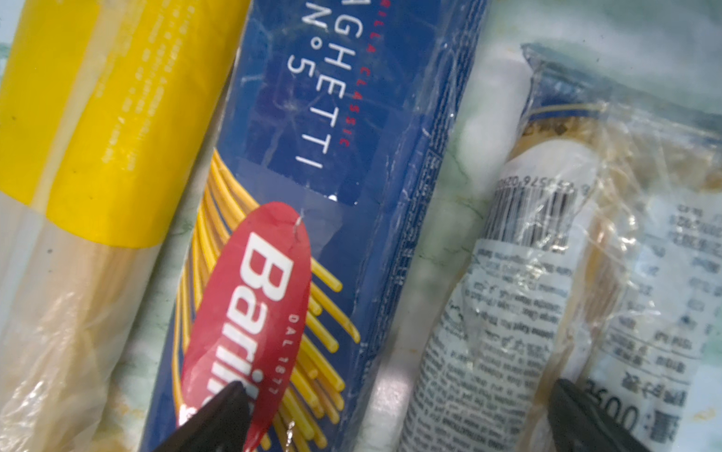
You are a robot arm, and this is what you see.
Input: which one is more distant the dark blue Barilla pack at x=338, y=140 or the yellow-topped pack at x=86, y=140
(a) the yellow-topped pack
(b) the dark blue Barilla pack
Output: a
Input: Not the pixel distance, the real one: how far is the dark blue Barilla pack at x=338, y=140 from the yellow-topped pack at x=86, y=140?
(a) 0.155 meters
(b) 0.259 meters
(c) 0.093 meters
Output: c
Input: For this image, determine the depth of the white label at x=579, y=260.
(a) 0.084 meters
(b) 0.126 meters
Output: a
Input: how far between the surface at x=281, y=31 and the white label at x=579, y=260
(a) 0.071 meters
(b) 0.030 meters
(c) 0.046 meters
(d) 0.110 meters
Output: d
